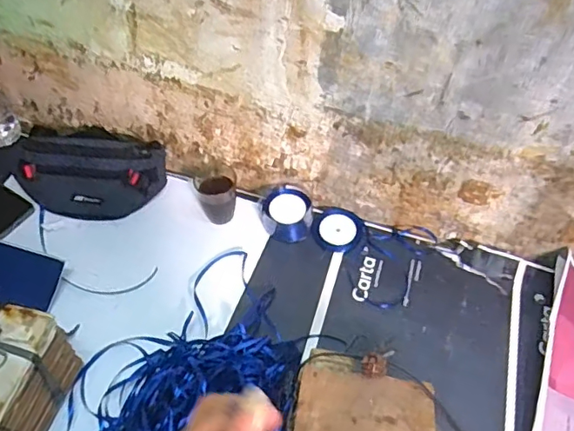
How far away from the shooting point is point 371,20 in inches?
24.43

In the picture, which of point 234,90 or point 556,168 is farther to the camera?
point 234,90

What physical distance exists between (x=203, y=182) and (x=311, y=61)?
0.874 ft

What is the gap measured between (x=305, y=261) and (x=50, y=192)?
0.45 metres

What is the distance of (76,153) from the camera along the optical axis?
2.819 feet

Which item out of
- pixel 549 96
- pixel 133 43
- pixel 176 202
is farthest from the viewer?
pixel 176 202

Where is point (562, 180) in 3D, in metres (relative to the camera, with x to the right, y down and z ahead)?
(0.379, -0.048, 0.714)

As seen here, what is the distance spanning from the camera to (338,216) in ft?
2.87

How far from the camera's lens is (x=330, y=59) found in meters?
0.68

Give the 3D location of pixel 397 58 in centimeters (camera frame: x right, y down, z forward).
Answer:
(13.8, -19.7, 65.1)

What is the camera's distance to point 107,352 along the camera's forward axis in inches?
28.95

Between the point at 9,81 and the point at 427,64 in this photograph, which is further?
the point at 9,81

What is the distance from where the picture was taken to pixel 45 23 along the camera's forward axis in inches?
31.37

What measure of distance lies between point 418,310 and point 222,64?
0.47 m

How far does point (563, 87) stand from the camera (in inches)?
24.00

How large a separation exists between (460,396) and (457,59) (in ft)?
1.47

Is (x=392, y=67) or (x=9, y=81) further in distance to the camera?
(x=9, y=81)

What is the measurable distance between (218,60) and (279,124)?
13.4cm

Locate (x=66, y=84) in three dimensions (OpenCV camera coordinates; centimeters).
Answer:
(-38.0, -22.6, 89.5)

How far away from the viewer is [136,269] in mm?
820

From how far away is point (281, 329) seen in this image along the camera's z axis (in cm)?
76.2

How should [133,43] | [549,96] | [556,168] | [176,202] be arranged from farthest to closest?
1. [176,202]
2. [133,43]
3. [556,168]
4. [549,96]

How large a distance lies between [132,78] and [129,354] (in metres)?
0.43
